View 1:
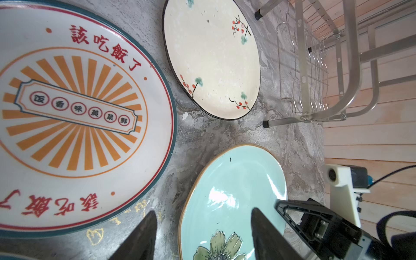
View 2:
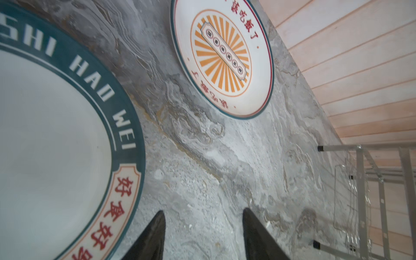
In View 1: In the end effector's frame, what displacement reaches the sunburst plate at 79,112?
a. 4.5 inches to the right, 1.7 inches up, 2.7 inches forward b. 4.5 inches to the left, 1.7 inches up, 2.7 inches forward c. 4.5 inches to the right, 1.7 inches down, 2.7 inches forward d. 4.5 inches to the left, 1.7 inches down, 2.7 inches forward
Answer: b
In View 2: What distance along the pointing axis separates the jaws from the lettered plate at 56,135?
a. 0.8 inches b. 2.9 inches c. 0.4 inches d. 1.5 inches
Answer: d
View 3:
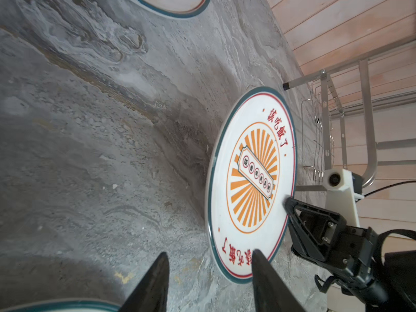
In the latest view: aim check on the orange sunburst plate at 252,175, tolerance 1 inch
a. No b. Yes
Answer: a
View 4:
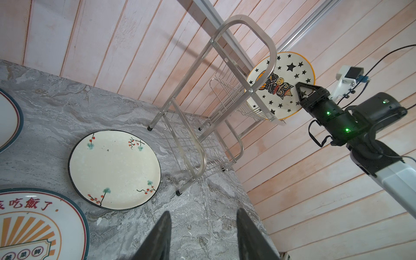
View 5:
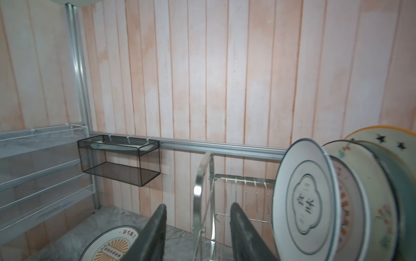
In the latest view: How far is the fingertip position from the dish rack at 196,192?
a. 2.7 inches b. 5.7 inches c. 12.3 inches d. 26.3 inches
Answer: b
